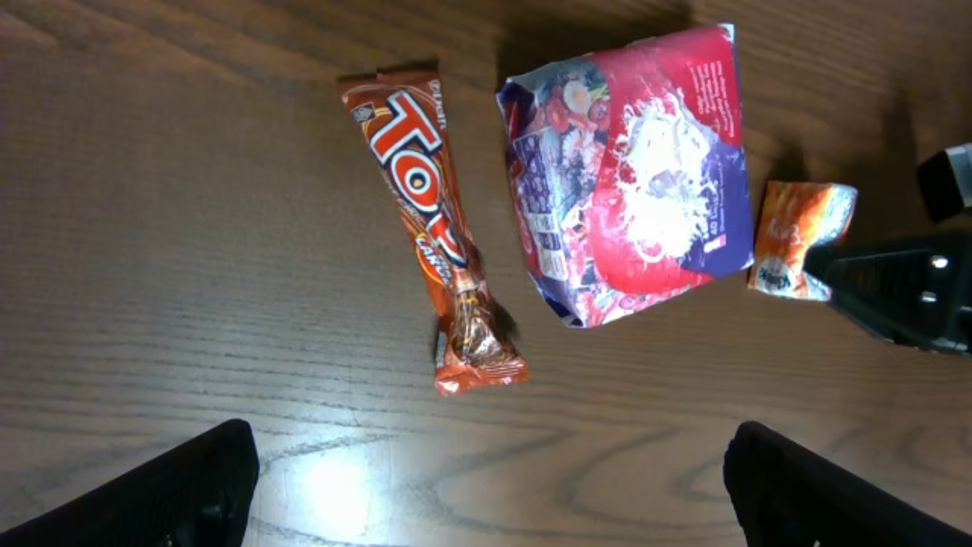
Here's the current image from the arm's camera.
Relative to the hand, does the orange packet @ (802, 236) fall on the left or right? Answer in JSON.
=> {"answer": "right"}
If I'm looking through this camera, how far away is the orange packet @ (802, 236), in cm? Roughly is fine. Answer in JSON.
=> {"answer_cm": 31}
